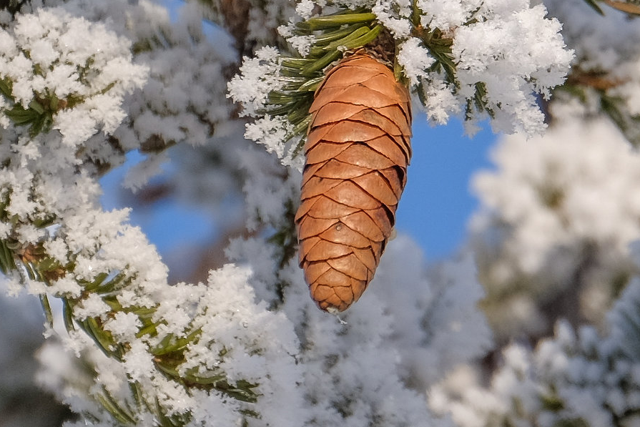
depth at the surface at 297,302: 14.8 inches
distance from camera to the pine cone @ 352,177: 11.0 inches
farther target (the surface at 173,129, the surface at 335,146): The surface at 173,129
